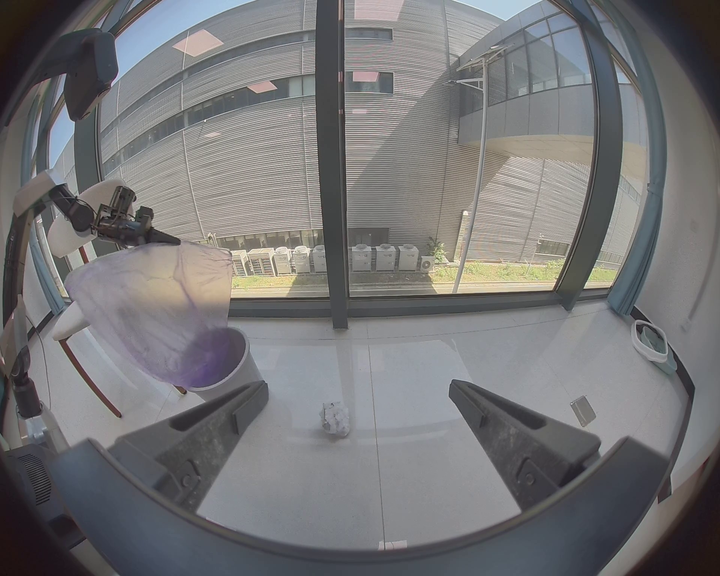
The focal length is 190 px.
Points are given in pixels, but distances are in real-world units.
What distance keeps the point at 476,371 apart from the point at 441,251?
1.716 ft

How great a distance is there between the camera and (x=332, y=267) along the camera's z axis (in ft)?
2.213

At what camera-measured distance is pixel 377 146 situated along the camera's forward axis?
608mm

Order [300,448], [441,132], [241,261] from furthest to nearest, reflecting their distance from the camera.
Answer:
1. [241,261]
2. [441,132]
3. [300,448]

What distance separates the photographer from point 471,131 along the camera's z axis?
0.552 metres

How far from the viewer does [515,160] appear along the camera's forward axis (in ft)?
1.979

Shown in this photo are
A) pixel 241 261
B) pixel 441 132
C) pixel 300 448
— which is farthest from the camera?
pixel 241 261

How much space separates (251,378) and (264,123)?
0.860 metres

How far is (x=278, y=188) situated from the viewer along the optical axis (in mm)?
673

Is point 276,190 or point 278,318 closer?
point 276,190

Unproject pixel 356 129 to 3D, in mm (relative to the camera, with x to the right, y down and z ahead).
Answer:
(-7, -565, 574)

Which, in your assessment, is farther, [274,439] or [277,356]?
[277,356]

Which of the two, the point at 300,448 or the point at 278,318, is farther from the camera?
the point at 278,318

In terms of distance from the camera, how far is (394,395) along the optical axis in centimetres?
57.6

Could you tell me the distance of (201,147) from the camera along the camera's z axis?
0.549m

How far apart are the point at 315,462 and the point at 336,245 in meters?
0.644

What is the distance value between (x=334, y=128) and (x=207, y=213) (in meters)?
0.670

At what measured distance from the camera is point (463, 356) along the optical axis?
0.684 metres

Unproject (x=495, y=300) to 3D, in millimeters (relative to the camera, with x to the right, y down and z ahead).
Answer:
(729, 64, 905)

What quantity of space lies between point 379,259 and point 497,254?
0.599 m

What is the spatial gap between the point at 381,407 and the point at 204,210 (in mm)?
1057

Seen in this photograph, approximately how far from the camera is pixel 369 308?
886 millimetres

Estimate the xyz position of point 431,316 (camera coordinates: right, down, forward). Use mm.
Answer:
(345, 132, 892)
